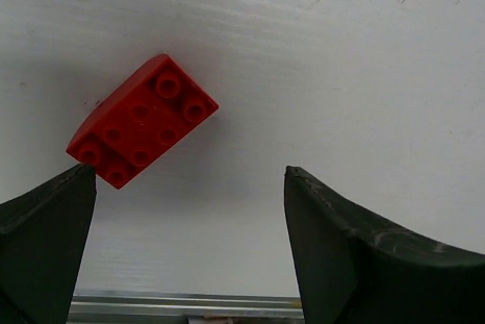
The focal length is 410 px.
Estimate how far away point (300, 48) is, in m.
0.185
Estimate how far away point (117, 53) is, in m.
0.178
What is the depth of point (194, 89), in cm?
17.0
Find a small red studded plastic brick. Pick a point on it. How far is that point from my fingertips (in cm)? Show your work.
Where the fingertips would meet: pixel (187, 175), depth ≈ 14.9 cm
Small red studded plastic brick: pixel (158, 106), depth ≈ 17.3 cm
Ahead = object depth − fingertip depth = 17.3 − 14.9 = 2.4 cm
Right of the fingertips ≈ -1.3 cm
Down from the fingertips ≈ -2.6 cm
Straight-line distance = √(ahead² + right² + down²) = √(2.4² + (-1.3)² + (-2.6)²) = 3.8 cm
